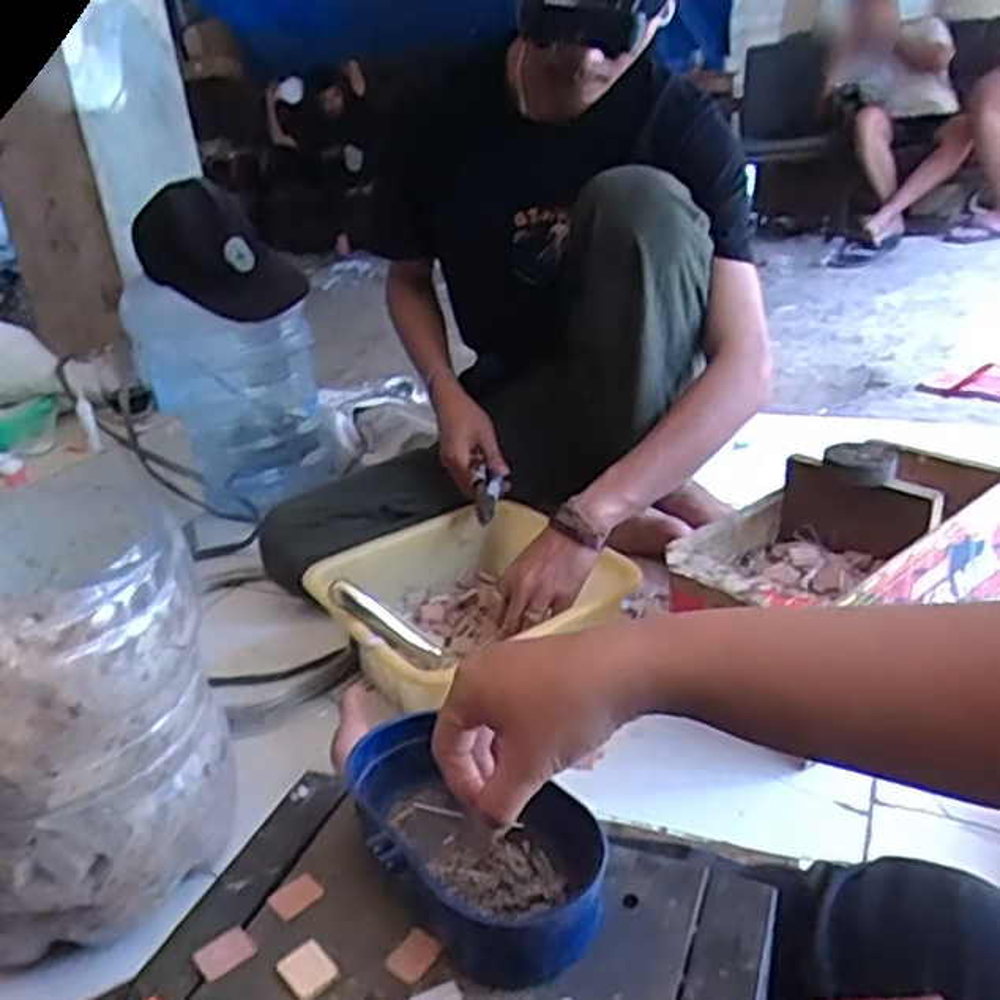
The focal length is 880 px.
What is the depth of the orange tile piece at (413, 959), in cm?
40.6
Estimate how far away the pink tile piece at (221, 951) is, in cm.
41.8
